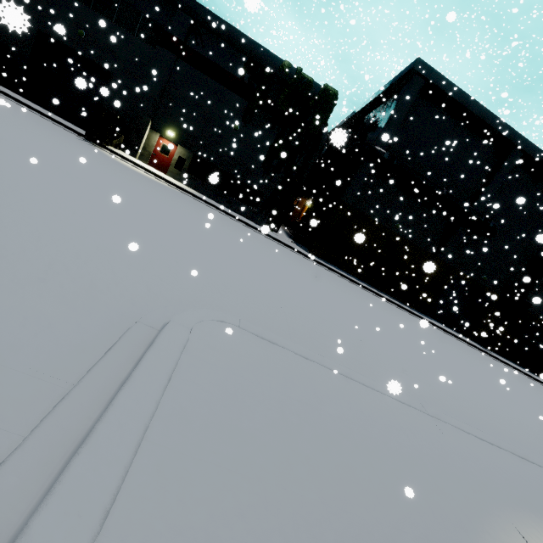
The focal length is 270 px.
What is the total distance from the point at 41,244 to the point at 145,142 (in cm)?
1887

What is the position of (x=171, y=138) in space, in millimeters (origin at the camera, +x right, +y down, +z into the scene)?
(-7372, -9819, 20078)

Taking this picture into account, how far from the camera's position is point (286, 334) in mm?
6184

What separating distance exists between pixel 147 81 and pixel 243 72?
16934 mm

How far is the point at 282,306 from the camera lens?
307 inches

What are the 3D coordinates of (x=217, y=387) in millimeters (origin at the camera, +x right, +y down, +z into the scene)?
(-629, 1353, 3172)

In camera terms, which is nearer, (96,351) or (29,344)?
(29,344)

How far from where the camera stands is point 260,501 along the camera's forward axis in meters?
2.24

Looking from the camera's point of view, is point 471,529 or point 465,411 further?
point 465,411

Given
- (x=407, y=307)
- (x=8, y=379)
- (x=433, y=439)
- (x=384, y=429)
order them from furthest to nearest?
1. (x=407, y=307)
2. (x=433, y=439)
3. (x=384, y=429)
4. (x=8, y=379)

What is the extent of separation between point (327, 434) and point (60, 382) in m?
3.01

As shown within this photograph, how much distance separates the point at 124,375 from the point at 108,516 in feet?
4.57

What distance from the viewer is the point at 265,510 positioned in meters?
2.20

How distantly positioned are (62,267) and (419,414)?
270 inches

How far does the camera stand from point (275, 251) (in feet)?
52.9

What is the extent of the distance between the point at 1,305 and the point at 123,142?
21.2 meters

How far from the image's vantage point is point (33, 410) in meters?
2.25

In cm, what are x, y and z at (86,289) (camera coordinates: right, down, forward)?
(-273, 27, 402)

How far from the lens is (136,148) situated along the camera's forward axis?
18.7 metres

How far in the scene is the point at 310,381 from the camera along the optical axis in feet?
14.3

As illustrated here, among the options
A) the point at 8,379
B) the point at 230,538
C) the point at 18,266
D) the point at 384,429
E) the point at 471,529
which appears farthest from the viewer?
the point at 384,429

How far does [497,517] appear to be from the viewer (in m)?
3.63
